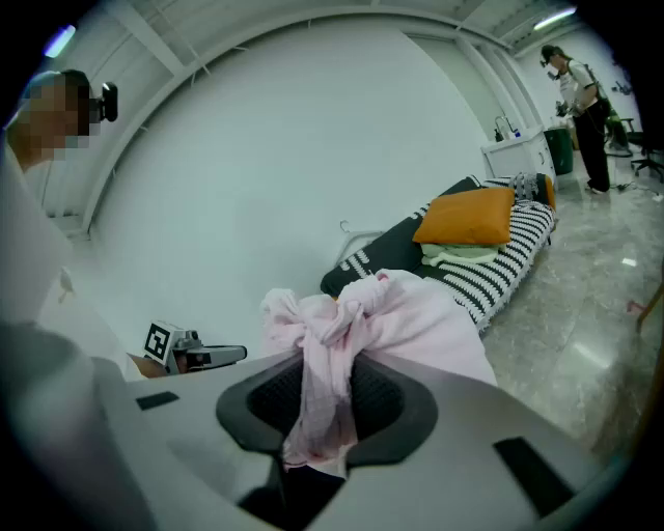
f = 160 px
The image puts point <424, 253> at a depth of 34.8 in.
From the viewpoint of this photo, point <415, 184> is 37.1 in away.
Point <284, 162> lies at roughly 33.2 in from the camera.
The camera is separated from point <232, 243> by 36.4 in.
Point <424, 253> lies at a distance from point <284, 162> of about 40.7 in.
In camera coordinates, point <369, 164> has a depth of 35.2 in.
The camera's distance to point <413, 152> comes out to 35.1 in.
The range from the camera to point <304, 162> is 33.7 in.
